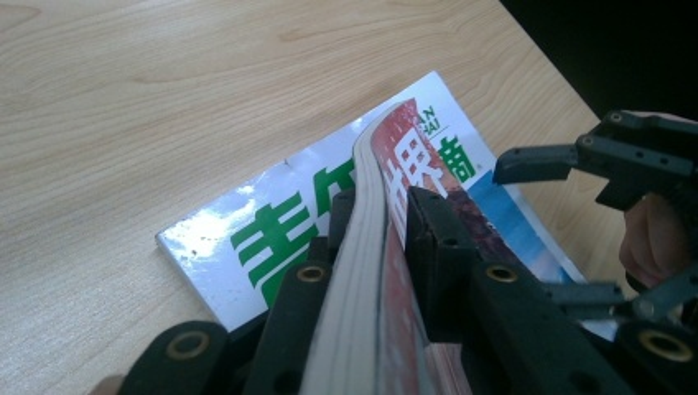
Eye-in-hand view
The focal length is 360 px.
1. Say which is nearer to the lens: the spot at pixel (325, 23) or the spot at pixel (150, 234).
The spot at pixel (150, 234) is the nearer one.
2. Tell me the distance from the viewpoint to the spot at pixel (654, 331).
Around 5.7 cm.
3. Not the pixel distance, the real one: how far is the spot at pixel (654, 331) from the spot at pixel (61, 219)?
18.4 cm
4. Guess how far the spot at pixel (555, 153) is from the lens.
I'd estimate 18.4 cm.
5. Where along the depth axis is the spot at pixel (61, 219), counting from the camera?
It's about 14.0 cm away.
